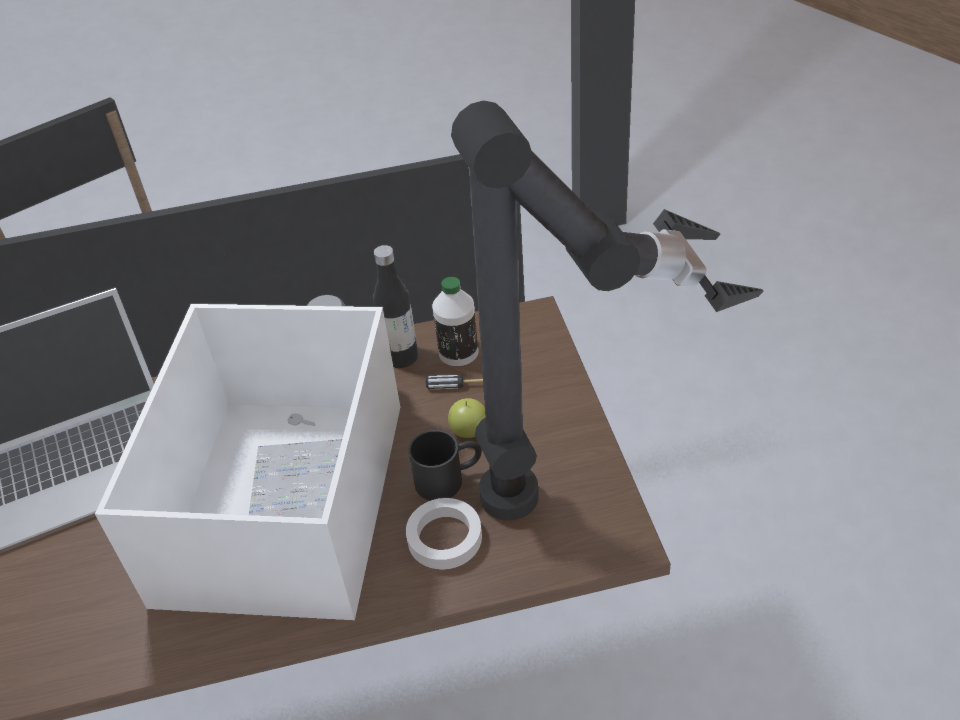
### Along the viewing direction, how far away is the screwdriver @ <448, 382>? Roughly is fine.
1.7 meters

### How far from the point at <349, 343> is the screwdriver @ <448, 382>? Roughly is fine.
0.2 meters

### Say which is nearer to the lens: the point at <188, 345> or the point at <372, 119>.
the point at <188, 345>

